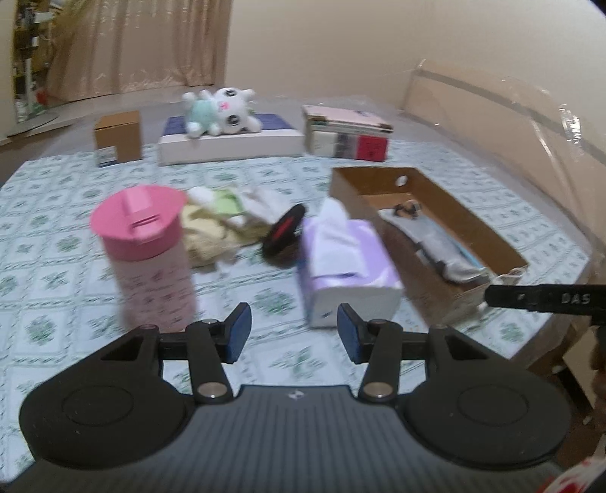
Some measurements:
I wonder if the spot at pixel column 304, row 24 is further away from the camera than the spot at pixel column 216, row 267. True or false?
Answer: True
Depth-wise, which is further back, the spot at pixel column 453, row 79 or the spot at pixel column 217, row 262?
Answer: The farther one is the spot at pixel column 453, row 79.
distance camera the spot at pixel column 279, row 56
Answer: Close to 1282mm.
What's the additional depth of the spot at pixel column 232, row 27 compared with the spot at pixel column 160, row 289?
Answer: Just about 868mm.
Quick check: how far is the spot at pixel column 216, row 267 from the spot at pixel column 232, row 27?
Answer: ~1350mm
Distance, the spot at pixel column 304, row 24 to the spot at pixel column 160, row 289?
Answer: I get 1554mm.
